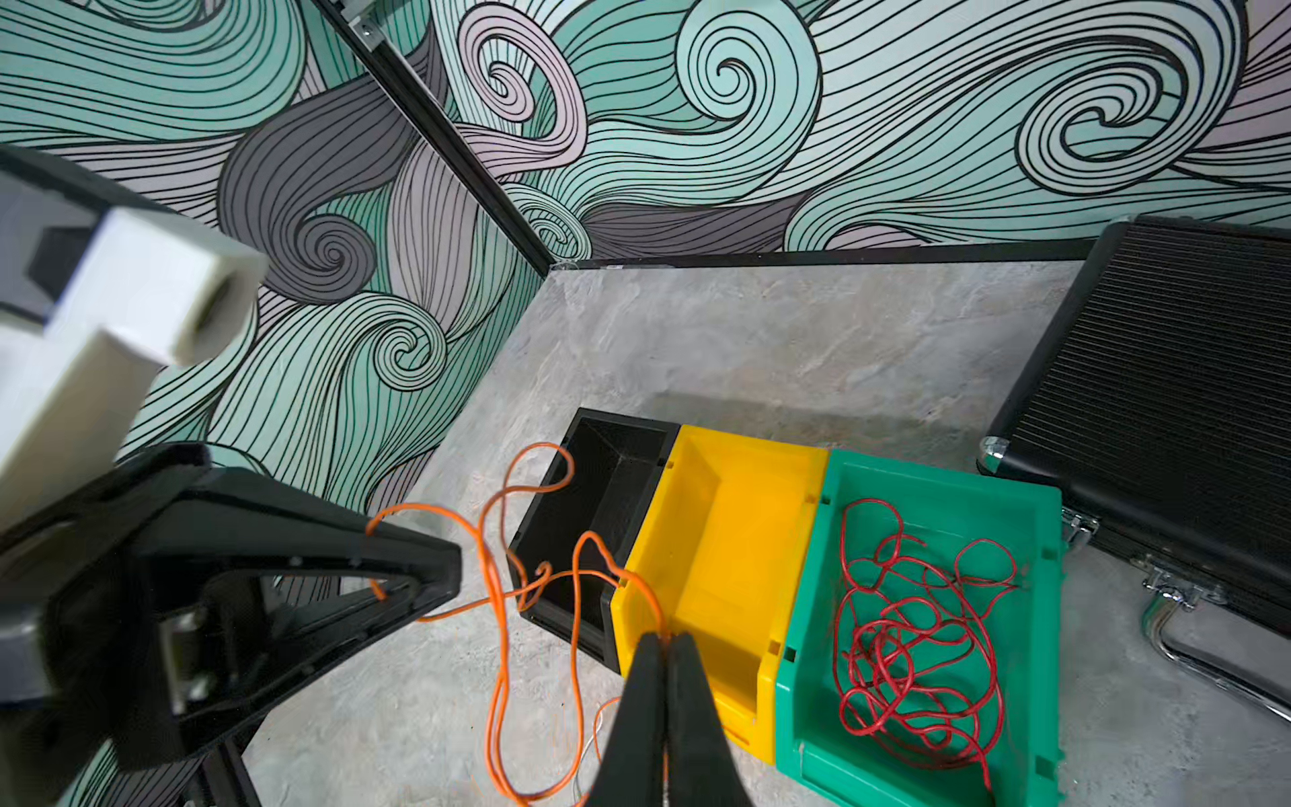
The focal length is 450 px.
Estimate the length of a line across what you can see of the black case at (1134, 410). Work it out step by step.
True span ≈ 21.4 cm
Edge pixels: (1134, 219), (1134, 561)
Span in pixels = 561 - 219 = 342 px
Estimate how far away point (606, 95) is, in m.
0.512
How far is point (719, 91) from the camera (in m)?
0.454
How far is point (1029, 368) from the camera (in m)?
0.298
